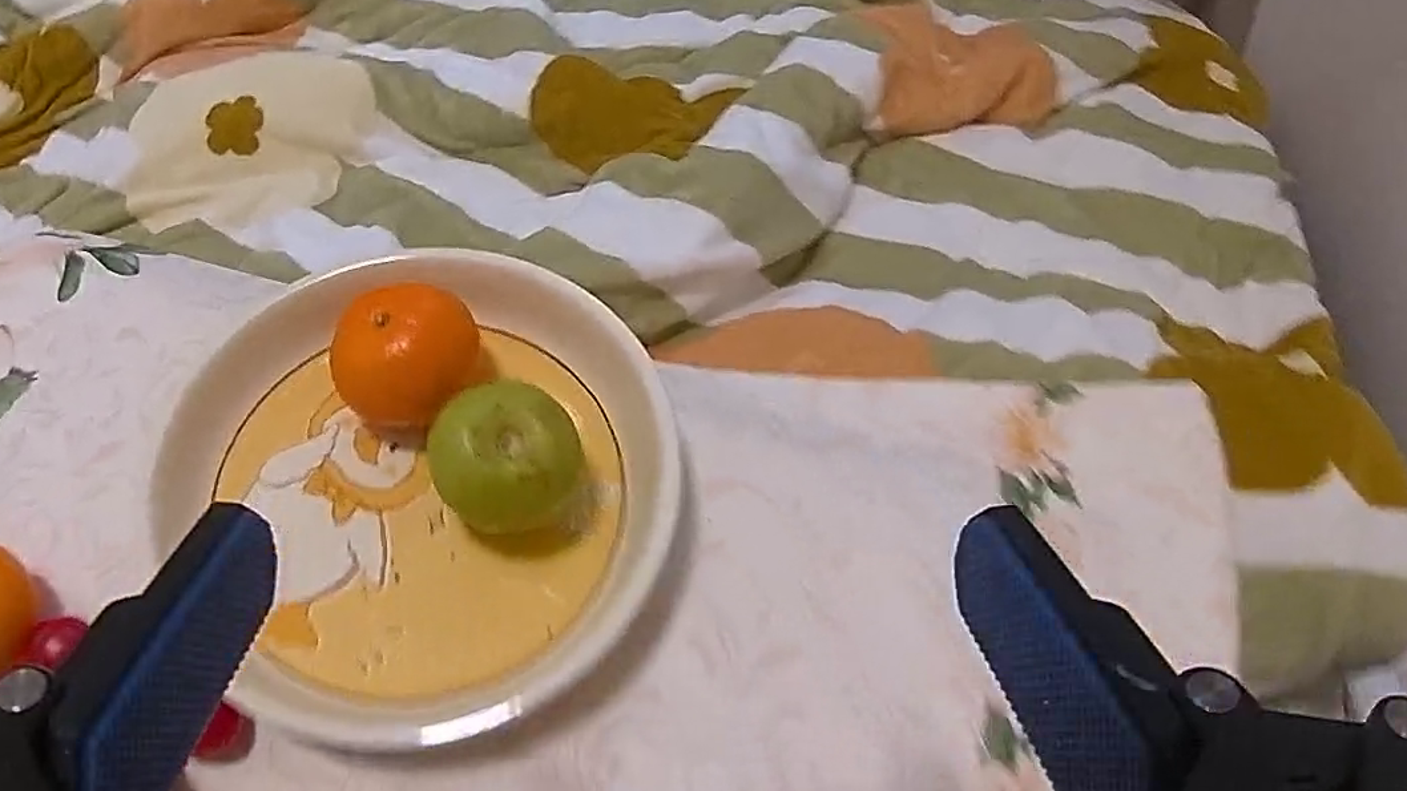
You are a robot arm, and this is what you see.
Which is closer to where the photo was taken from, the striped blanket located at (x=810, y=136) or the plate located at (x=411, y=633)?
The plate.
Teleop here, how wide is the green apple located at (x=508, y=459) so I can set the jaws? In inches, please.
Approx. 2.0 in.
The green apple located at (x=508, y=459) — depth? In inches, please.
Approx. 10.1 in.
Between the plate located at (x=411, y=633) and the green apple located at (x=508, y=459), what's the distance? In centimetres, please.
Approx. 7.2 cm.
